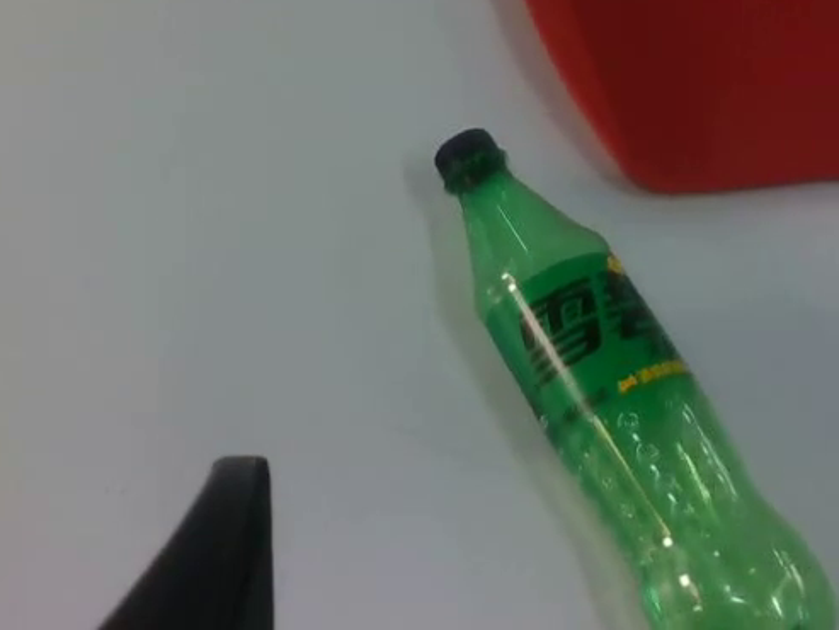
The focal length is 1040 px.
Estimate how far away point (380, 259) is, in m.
0.483
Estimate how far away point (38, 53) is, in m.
0.546
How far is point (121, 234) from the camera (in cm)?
48.7
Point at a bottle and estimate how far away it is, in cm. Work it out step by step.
Pixel: (715, 561)
Endpoints: (553, 442), (679, 359)
Span in the image = sqrt((679 - 553)^2 + (442 - 359)^2) = 151 px
Actual span: about 5.7 cm
Distance = focal length * actual span / span in the image = 1040 * 5.7 / 151 = 39.3 cm
